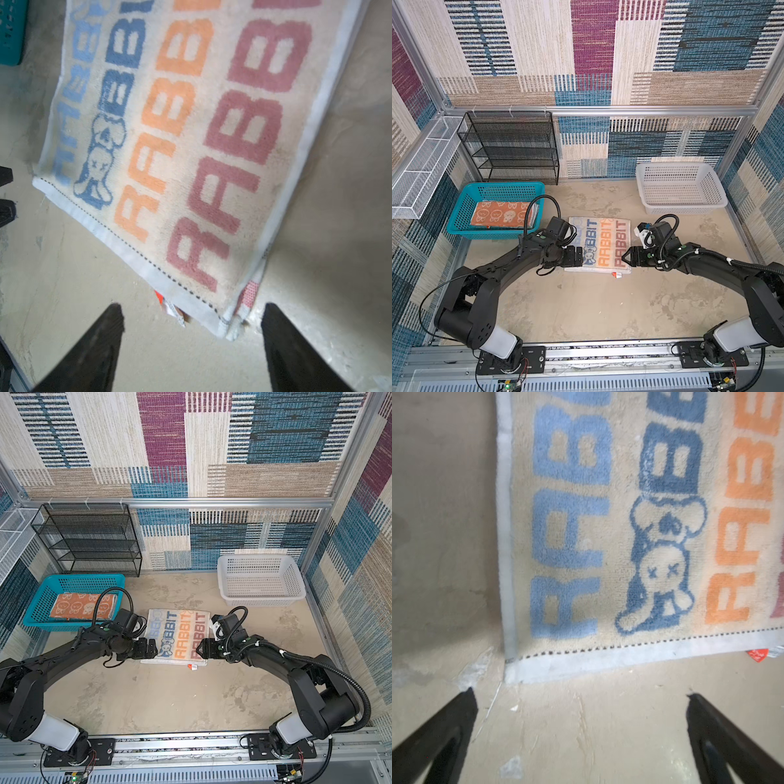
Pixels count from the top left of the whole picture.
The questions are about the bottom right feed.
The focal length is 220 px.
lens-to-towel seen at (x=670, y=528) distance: 0.14m
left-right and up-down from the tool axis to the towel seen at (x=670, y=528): 0.06m to the right, then 0.05m up
